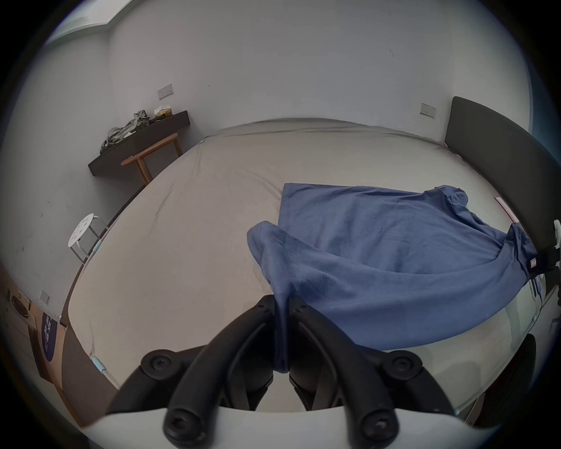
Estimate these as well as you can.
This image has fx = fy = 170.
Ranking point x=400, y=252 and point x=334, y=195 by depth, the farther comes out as point x=334, y=195.
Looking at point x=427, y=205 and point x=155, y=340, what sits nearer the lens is point x=155, y=340.
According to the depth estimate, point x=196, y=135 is 121.0 centimeters from the camera.
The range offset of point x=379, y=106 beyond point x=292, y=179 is 43.3 centimeters.
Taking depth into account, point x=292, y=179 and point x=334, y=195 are 13.3 centimeters apart.
